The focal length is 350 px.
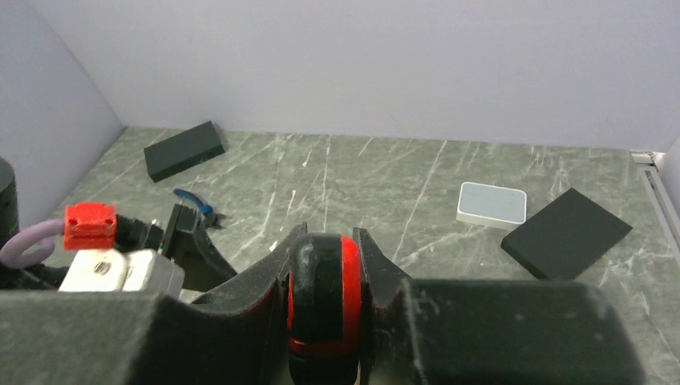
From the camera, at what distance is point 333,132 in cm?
75.8

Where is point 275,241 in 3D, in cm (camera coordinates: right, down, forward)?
(-12.2, 8.7, 59.7)

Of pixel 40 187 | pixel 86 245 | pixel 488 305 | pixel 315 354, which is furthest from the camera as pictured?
pixel 40 187

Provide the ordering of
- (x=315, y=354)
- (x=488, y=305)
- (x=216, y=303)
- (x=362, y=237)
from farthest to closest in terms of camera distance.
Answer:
(x=362, y=237)
(x=315, y=354)
(x=216, y=303)
(x=488, y=305)

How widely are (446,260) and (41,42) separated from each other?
88.5cm

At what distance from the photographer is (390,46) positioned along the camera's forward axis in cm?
58.5

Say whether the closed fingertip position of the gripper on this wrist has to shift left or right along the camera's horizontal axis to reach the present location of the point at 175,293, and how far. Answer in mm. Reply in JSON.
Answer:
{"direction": "left", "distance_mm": 79}

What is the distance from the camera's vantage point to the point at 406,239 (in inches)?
22.38

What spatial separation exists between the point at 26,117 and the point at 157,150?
0.777ft

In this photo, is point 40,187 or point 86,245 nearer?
point 86,245

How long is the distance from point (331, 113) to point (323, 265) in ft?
2.147

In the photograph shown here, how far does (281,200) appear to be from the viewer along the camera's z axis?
25.77 inches

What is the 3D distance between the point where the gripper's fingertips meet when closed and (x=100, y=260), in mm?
107

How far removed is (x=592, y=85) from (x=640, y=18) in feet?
0.351

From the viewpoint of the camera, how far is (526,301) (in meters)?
0.033

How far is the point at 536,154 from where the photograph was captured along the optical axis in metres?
0.648

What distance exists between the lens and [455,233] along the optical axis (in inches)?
22.15

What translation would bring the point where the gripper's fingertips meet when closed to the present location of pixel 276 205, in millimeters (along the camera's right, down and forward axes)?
(-125, 9, 499)

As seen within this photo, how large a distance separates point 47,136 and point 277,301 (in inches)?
34.85

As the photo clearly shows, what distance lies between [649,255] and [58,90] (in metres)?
1.121

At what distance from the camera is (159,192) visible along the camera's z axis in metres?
0.709

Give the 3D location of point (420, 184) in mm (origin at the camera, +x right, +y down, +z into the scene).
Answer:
(136, -13, 638)

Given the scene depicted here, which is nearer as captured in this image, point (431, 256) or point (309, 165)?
point (431, 256)

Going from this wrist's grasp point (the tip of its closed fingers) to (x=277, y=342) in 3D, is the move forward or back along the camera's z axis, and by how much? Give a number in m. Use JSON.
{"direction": "back", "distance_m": 0.065}

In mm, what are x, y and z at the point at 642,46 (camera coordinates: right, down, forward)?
(432, -211, 501)

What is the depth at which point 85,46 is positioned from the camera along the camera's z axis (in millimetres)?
729

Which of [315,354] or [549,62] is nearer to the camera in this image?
[315,354]
